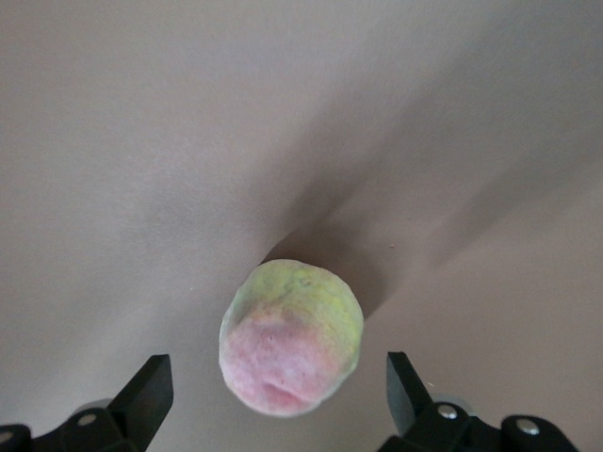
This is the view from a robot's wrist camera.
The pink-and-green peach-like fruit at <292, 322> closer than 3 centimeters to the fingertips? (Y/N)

Y

